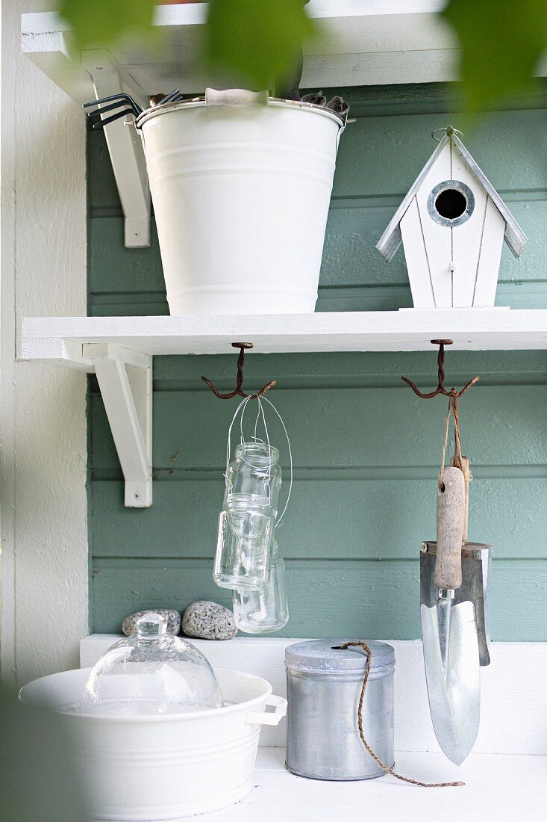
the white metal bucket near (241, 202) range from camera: 4 ft
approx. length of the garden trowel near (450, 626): 1 ft
